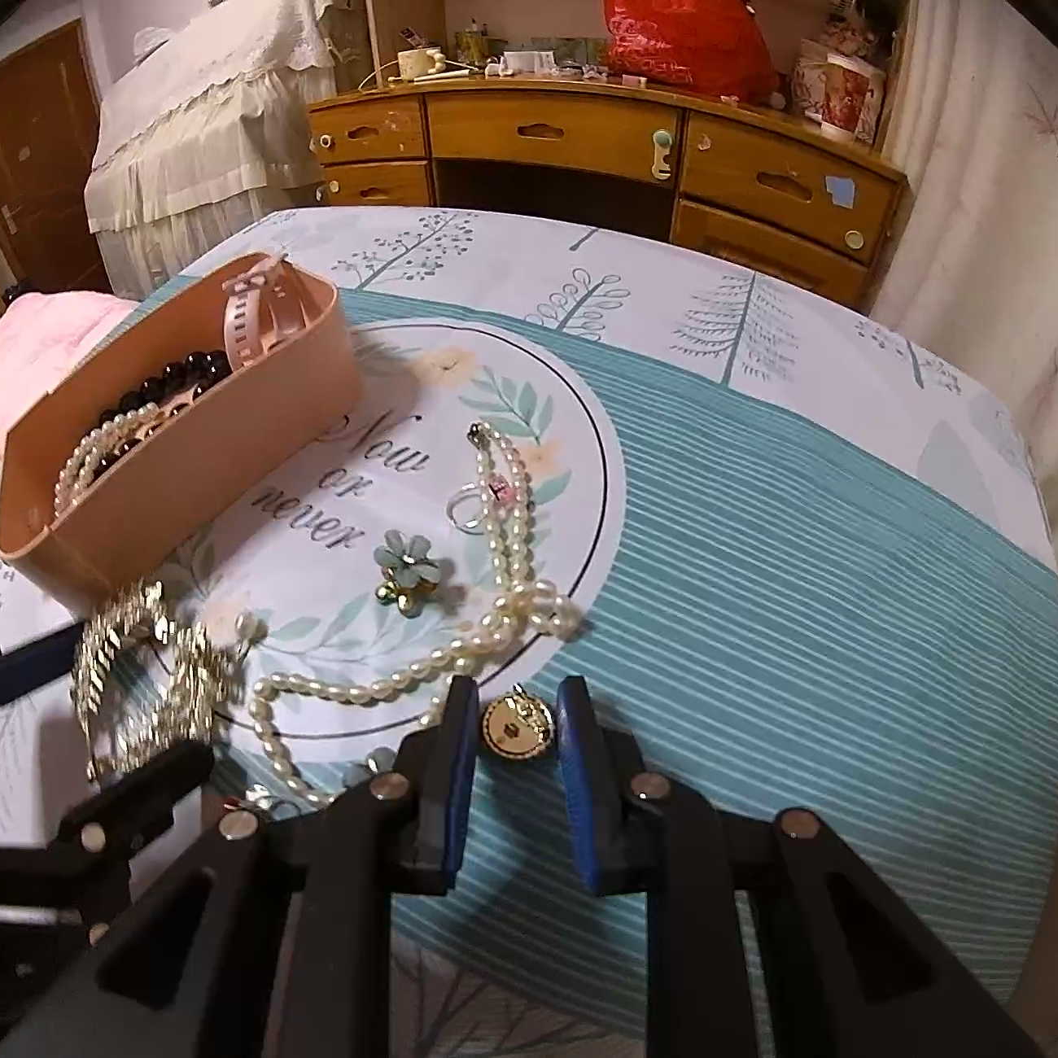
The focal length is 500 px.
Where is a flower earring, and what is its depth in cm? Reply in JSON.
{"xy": [413, 574], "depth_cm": 13.8}
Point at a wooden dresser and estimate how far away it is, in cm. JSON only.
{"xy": [756, 189], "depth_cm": 53.7}
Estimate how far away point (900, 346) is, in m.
0.222
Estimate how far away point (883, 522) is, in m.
0.157
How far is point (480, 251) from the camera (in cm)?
26.6
